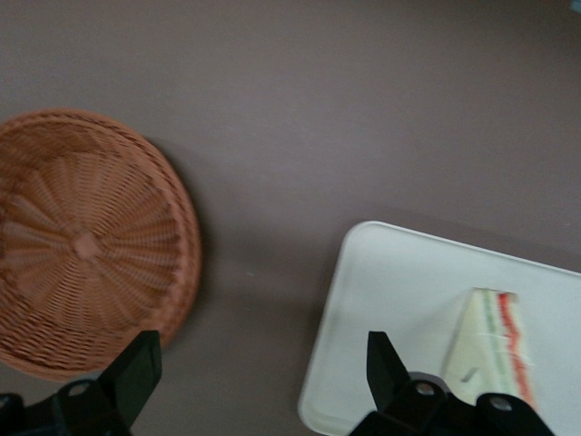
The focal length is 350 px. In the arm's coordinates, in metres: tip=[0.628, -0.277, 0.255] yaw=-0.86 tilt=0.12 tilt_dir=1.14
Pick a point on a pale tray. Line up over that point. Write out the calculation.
Pale tray: at (381, 301)
Going straight down, the gripper lands at: (292, 254)
Offset right in the picture ≈ 0.104 m
Offset up in the picture ≈ -0.055 m
Picture right, in the arm's axes = (cos(yaw), sin(yaw)) = (cos(-0.86), sin(-0.86)) = (0.652, -0.758)
Picture up, in the arm's axes = (-sin(yaw), cos(yaw)) = (0.758, 0.652)
Move = offset right * picture right + offset up * picture up = 0.104 * (0.652, -0.758) + (-0.055) * (0.758, 0.652) = (0.026, -0.115) m
Goal = tip + move = (0.628, -0.277) + (0.026, -0.115) = (0.654, -0.392) m
Length of the move = sqrt(0.026^2 + (-0.115)^2) = 0.118 m
Lined up before the move (within 0.02 m)? 0.118 >= 0.02, so no
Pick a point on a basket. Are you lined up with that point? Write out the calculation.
Basket: at (83, 246)
Going straight down, the gripper lands at: (292, 254)
Offset right in the picture ≈ -0.244 m
Offset up in the picture ≈ 0.012 m
Picture right, in the arm's axes = (cos(yaw), sin(yaw)) = (cos(-0.86), sin(-0.86)) = (0.652, -0.758)
Picture up, in the arm's axes = (-sin(yaw), cos(yaw)) = (0.758, 0.652)
Move = offset right * picture right + offset up * picture up = -0.244 * (0.652, -0.758) + 0.012 * (0.758, 0.652) = (-0.150, 0.193) m
Goal = tip + move = (0.628, -0.277) + (-0.150, 0.193) = (0.478, -0.084) m
Length of the move = sqrt((-0.150)^2 + 0.193^2) = 0.244 m
Lined up (within 0.02 m)? 0.244 >= 0.02, so no
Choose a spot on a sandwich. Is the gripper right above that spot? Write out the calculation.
Sandwich: at (495, 349)
Going straight down, the gripper lands at: (292, 254)
Offset right in the picture ≈ 0.204 m
Offset up in the picture ≈ -0.087 m
Picture right, in the arm's axes = (cos(yaw), sin(yaw)) = (cos(-0.86), sin(-0.86)) = (0.652, -0.758)
Picture up, in the arm's axes = (-sin(yaw), cos(yaw)) = (0.758, 0.652)
Move = offset right * picture right + offset up * picture up = 0.204 * (0.652, -0.758) + (-0.087) * (0.758, 0.652) = (0.067, -0.211) m
Goal = tip + move = (0.628, -0.277) + (0.067, -0.211) = (0.695, -0.488) m
Length of the move = sqrt(0.067^2 + (-0.211)^2) = 0.221 m
Lined up (within 0.02 m)? 0.221 >= 0.02, so no
